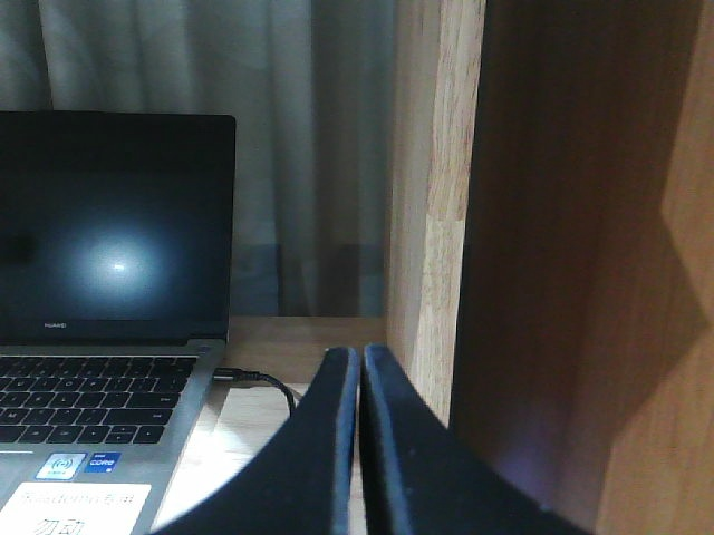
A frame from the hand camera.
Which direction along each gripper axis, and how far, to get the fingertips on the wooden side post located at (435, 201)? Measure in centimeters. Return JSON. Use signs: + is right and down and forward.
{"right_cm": 3.7, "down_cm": -0.2, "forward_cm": 13.8}
